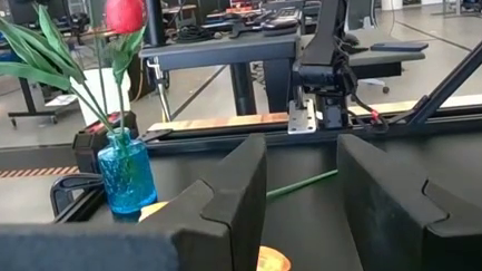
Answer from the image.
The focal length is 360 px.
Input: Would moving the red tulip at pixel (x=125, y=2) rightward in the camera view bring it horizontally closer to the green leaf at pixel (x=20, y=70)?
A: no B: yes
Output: A
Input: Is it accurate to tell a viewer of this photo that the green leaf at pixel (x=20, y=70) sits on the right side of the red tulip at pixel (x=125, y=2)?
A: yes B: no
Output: B
